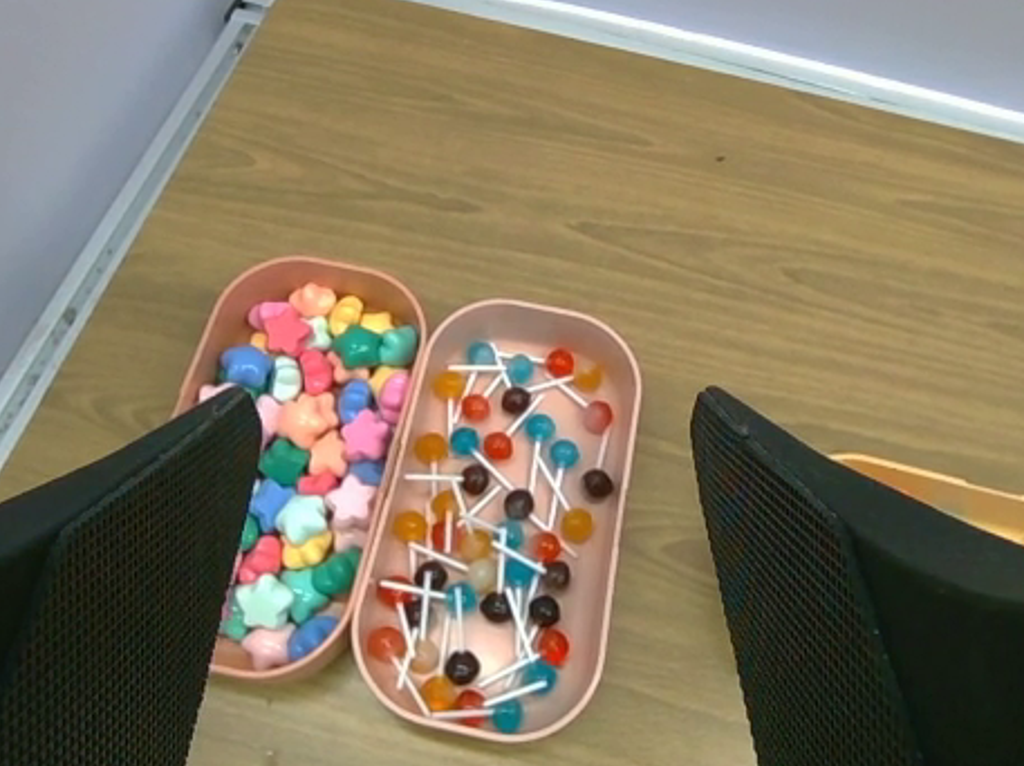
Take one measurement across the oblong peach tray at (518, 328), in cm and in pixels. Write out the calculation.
Actual span ≈ 19.2 cm
Edge pixels: (466, 735), (525, 302)
Span in the image = √((525 − 466)² + (735 − 302)²) = 437 px
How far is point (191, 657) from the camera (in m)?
0.119
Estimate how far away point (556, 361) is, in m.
0.441
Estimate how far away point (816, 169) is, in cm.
53.1
